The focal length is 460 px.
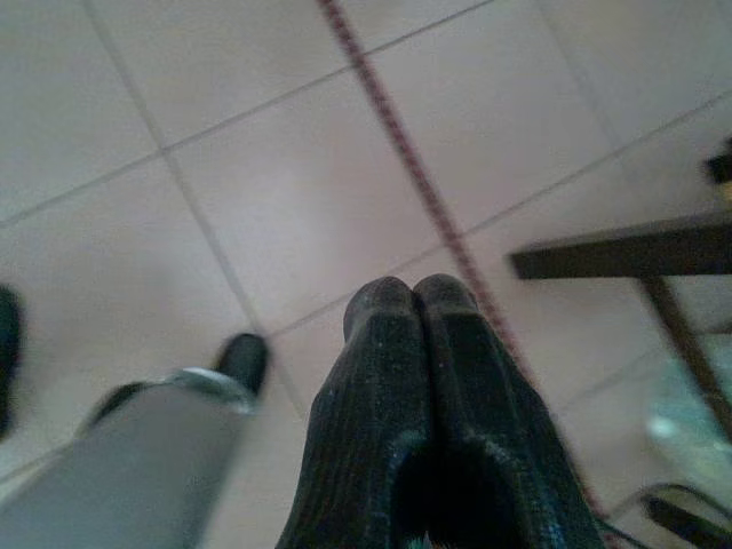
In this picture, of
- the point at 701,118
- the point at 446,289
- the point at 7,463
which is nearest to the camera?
the point at 446,289

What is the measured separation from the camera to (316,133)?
663 millimetres

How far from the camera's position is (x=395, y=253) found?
0.670m

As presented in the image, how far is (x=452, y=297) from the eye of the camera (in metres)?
0.084

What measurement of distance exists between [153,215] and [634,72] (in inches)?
32.98

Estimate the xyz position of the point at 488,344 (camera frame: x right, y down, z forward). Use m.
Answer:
(0.019, 0.012, 0.069)

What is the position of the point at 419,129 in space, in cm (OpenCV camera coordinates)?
(8.3, -20.4, 68.3)

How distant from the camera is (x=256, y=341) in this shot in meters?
0.624

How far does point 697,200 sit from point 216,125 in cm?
82.8

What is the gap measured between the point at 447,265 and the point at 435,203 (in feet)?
0.313

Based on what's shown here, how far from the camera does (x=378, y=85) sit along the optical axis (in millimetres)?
678

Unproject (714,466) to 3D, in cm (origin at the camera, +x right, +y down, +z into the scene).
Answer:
(53.8, 30.7, 69.5)

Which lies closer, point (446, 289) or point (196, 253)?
point (446, 289)

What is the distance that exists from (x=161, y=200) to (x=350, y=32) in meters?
0.368

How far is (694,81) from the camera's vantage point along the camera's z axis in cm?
82.9

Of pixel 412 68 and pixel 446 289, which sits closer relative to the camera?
pixel 446 289

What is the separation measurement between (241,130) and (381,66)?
0.228 metres

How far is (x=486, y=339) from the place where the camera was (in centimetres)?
7.0

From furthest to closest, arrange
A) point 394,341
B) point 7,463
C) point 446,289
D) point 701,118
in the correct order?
point 701,118, point 7,463, point 446,289, point 394,341

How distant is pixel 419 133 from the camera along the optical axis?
2.239 feet

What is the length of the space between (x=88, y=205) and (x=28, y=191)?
0.256 feet

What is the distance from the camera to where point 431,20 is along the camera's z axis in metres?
0.696
